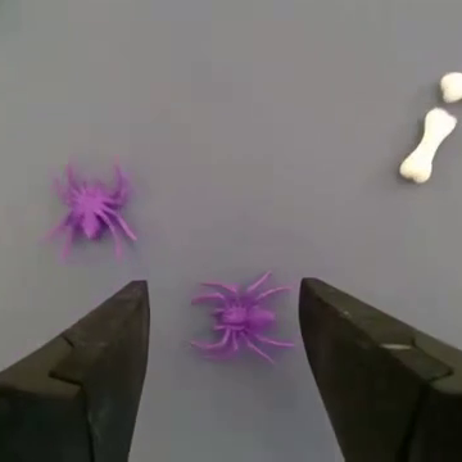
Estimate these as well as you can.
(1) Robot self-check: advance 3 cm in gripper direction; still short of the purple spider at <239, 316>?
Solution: No
